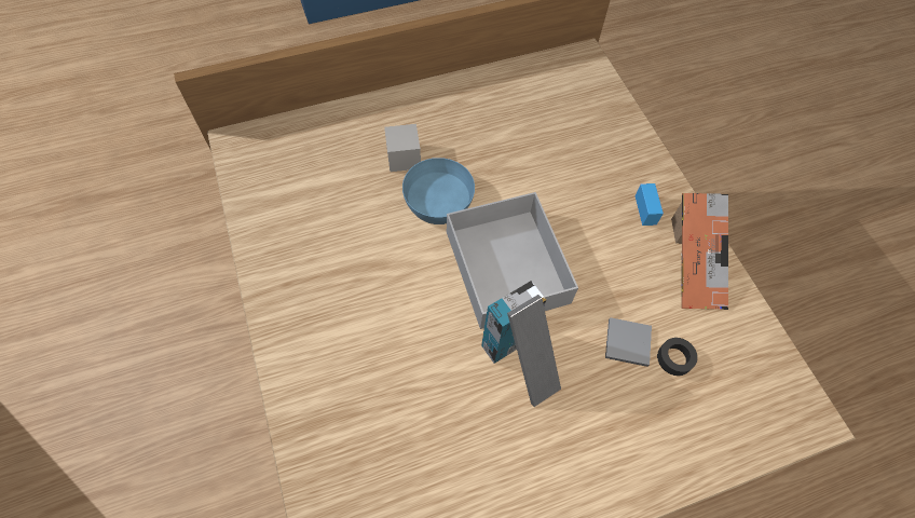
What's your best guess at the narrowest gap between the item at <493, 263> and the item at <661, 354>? 14.5 cm
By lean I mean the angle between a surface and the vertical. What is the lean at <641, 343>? 90 deg
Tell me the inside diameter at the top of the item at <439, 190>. 11.7 cm
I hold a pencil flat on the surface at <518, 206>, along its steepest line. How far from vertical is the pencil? 0 deg
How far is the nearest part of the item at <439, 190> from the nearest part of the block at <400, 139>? 1.3 cm
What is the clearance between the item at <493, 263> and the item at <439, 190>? 0.6 cm
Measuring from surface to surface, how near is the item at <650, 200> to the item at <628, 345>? 18.2 cm
